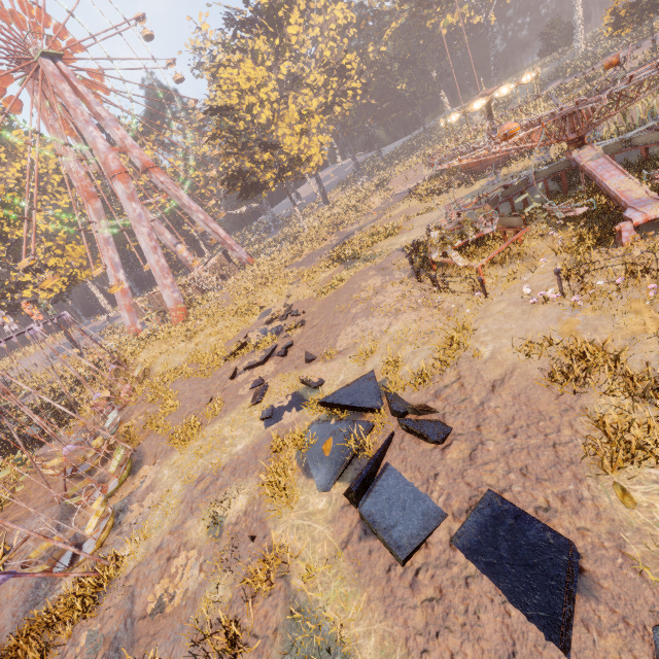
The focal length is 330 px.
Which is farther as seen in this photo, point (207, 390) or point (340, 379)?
point (207, 390)

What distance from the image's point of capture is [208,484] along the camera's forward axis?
30.5 feet

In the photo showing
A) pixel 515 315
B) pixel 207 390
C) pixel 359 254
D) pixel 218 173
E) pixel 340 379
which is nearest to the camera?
pixel 515 315

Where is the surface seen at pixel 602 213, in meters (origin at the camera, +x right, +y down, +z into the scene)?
(9.27, -3.93, 11.17)

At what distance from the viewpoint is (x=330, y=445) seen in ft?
15.7

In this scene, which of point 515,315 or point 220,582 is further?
point 515,315

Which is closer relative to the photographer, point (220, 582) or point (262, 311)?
point (220, 582)

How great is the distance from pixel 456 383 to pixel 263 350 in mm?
10611

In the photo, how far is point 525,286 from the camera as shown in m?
9.07

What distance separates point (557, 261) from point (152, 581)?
13.6 m

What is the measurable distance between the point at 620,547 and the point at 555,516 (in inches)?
28.8

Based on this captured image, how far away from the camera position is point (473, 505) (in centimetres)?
546

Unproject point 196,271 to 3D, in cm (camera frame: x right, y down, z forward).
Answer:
(-1788, -780, 4419)

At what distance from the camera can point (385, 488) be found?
6453 millimetres

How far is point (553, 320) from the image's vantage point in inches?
310

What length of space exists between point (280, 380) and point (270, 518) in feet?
19.4

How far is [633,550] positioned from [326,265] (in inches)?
862

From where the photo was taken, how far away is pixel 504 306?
30.6ft

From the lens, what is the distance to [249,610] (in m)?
5.72

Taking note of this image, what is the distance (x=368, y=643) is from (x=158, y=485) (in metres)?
8.90

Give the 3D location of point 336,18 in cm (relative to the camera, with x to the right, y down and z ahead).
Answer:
(125, -5814, 6150)

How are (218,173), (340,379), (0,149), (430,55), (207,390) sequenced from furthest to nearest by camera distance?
(218,173), (430,55), (0,149), (207,390), (340,379)

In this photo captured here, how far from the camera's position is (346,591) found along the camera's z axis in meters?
5.13
